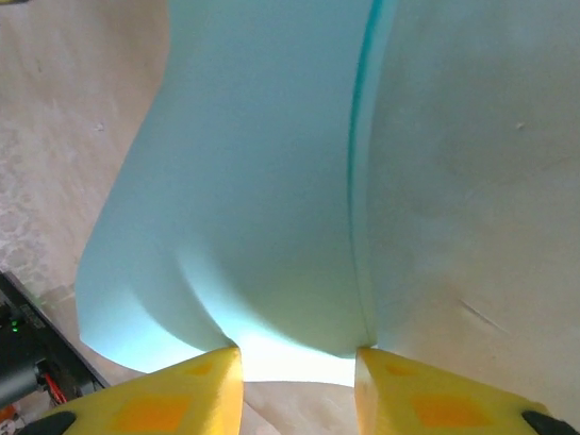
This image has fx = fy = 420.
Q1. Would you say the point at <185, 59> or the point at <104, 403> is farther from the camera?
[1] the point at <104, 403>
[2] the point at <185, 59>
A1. 2

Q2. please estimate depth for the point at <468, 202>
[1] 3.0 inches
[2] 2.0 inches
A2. 1

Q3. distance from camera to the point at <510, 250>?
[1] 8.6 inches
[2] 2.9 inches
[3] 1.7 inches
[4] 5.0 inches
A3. 2

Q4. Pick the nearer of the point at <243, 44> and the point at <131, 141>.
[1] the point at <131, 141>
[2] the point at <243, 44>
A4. 2

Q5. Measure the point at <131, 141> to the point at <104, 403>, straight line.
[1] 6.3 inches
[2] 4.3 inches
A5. 2

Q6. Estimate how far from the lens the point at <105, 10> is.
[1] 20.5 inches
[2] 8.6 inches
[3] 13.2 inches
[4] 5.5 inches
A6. 4

